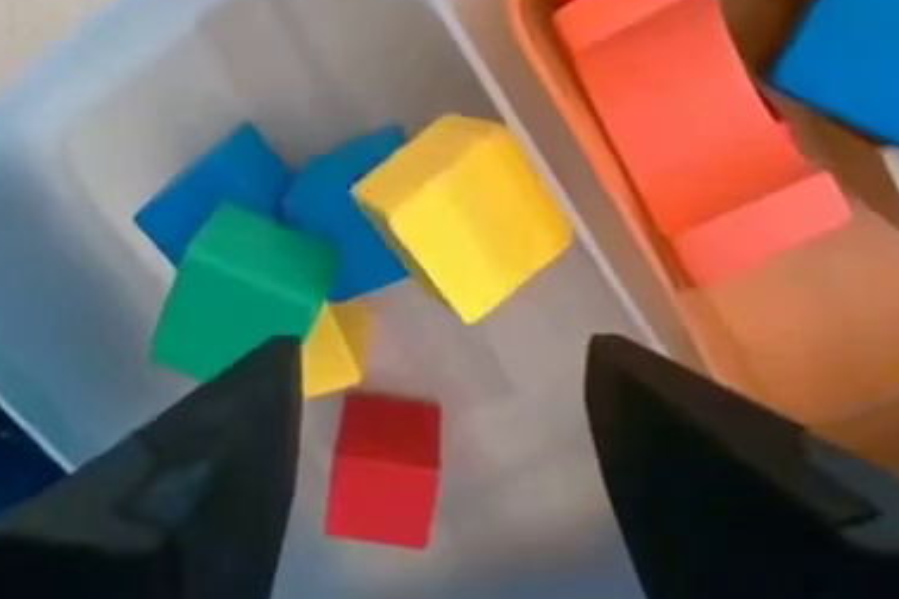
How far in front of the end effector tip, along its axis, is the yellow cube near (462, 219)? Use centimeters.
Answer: 4.5 cm
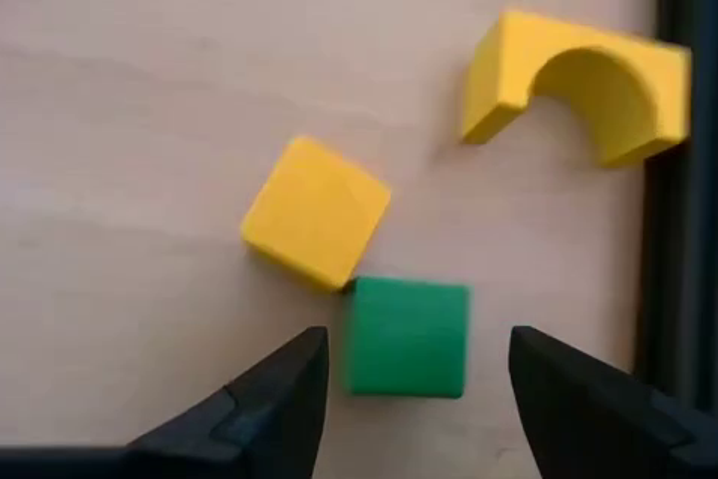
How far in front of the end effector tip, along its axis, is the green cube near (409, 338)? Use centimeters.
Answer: 2.0 cm
